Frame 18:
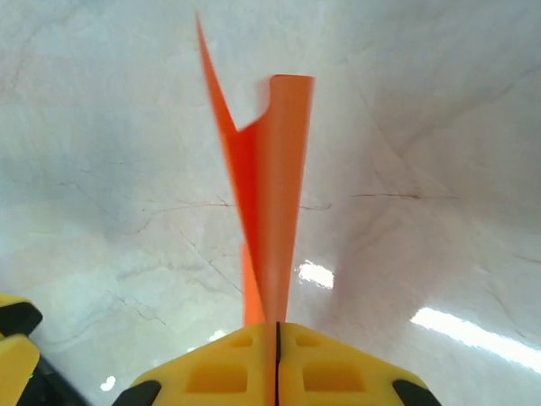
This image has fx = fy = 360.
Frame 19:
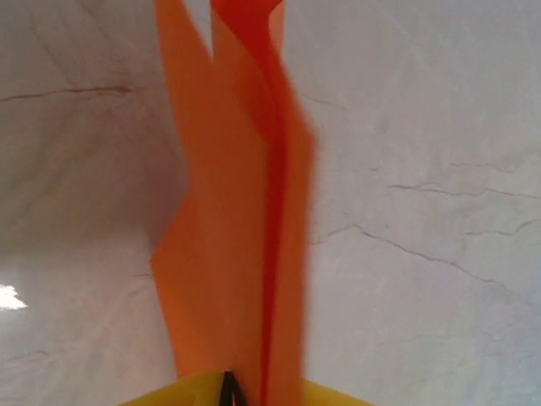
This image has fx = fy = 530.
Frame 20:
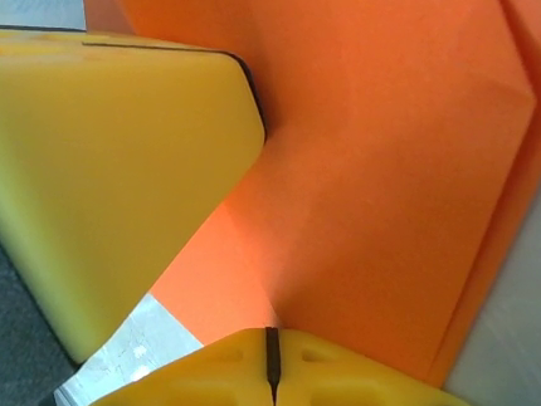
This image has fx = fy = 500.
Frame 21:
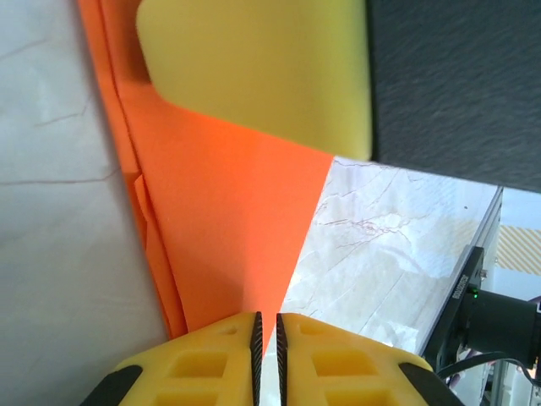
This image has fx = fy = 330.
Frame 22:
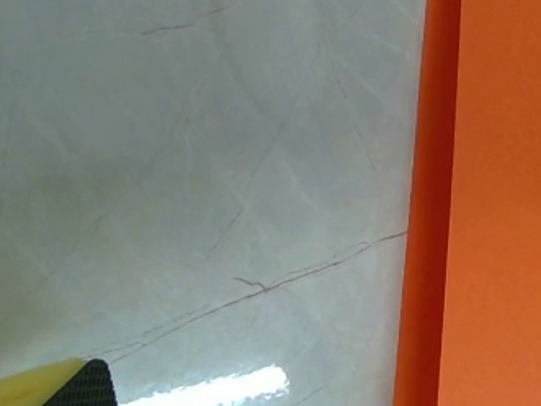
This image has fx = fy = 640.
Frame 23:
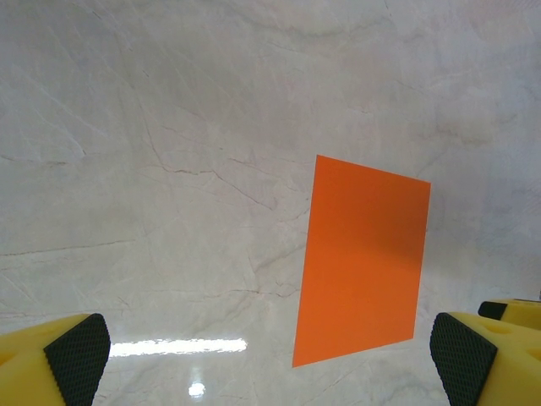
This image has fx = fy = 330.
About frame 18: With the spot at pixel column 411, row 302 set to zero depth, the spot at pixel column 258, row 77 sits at 21 mm.
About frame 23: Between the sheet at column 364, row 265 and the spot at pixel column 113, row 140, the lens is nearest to the spot at pixel column 113, row 140.
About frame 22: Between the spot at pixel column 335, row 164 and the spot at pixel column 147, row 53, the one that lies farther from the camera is the spot at pixel column 335, row 164.
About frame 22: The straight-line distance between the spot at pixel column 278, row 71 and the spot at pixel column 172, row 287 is 45 mm.
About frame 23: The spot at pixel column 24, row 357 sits 66 mm from the camera.
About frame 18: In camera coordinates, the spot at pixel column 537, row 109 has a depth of 105 mm.
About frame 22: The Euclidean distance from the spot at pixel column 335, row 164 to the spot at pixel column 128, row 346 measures 53 mm.
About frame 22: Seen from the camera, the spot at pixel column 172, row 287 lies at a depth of 121 mm.
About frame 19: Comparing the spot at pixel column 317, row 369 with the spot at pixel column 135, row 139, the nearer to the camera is the spot at pixel column 135, row 139.
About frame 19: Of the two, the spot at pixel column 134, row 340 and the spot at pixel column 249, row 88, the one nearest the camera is the spot at pixel column 249, row 88.
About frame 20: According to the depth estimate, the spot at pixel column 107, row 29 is 100 mm from the camera.
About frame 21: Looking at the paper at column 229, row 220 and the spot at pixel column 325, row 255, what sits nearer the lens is the paper at column 229, row 220.
